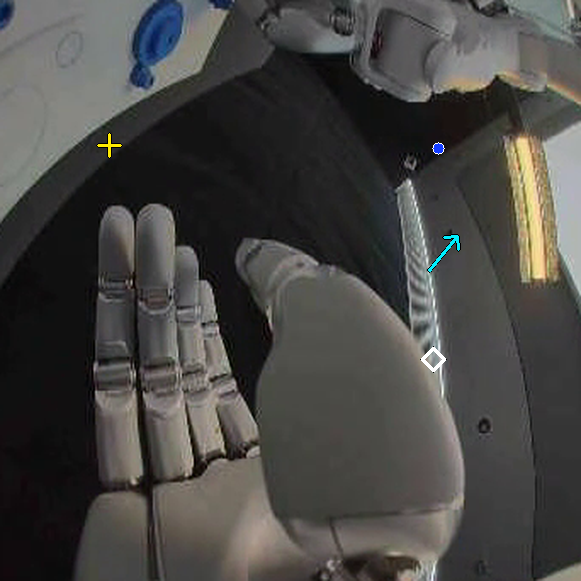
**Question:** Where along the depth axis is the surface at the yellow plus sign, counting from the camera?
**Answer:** Depth: 0.22 m.

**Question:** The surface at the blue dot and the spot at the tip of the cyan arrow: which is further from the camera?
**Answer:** Looks like the surface at the blue dot.

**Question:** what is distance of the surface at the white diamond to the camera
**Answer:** The surface at the white diamond sits about 1.24 m away.

